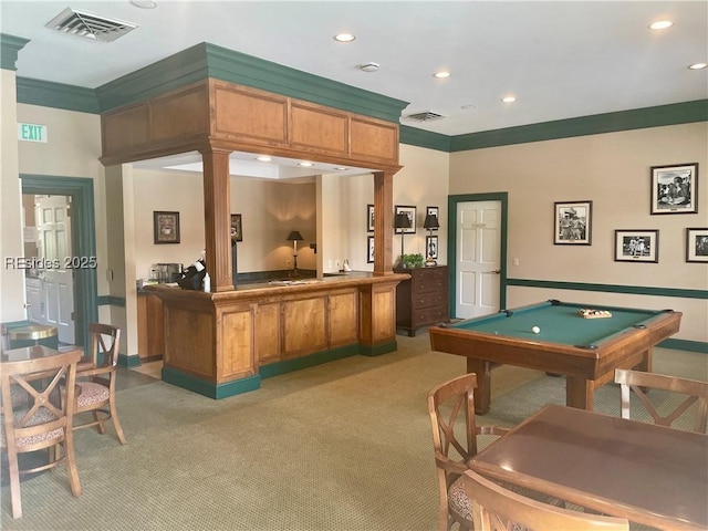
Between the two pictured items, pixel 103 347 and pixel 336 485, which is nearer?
pixel 336 485

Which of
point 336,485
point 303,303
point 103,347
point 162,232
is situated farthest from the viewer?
point 162,232

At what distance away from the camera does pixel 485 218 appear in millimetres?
8625

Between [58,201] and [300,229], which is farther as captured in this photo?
[300,229]

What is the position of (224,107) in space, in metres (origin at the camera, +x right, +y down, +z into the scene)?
(-1.20, -1.45, 4.66)

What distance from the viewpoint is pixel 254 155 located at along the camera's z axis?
16.8 feet

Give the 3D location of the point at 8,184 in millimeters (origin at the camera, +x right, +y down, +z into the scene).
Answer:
(-2951, -694, 4316)

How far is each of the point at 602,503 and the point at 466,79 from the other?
15.8 feet

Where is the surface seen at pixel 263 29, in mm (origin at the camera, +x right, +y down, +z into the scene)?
(-731, -1914, 4098)

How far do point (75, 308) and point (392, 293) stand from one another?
3.90 metres

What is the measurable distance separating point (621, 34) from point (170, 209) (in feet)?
18.8

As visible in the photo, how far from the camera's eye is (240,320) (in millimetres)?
4977

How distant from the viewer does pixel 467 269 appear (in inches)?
351

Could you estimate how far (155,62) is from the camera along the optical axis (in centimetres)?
489

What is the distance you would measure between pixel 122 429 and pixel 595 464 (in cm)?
358

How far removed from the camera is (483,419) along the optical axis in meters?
4.40

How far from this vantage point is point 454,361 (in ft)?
20.5

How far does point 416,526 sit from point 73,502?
202 centimetres

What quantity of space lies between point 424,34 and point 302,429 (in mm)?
3422

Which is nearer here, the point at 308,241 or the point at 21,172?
the point at 21,172

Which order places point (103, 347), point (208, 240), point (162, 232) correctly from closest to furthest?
point (103, 347), point (208, 240), point (162, 232)

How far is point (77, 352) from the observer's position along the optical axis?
3055 millimetres

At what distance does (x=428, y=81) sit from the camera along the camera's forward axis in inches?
219
